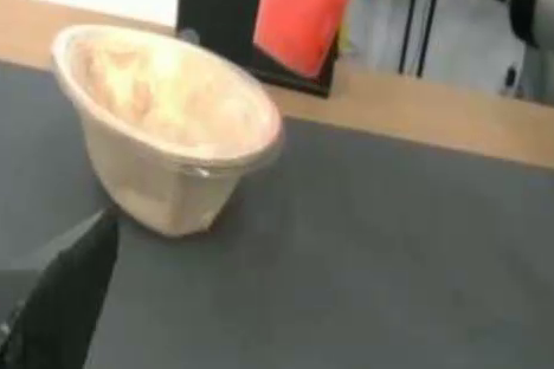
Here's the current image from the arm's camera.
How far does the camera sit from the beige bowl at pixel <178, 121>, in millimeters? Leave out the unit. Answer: 473
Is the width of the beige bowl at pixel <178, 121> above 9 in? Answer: no
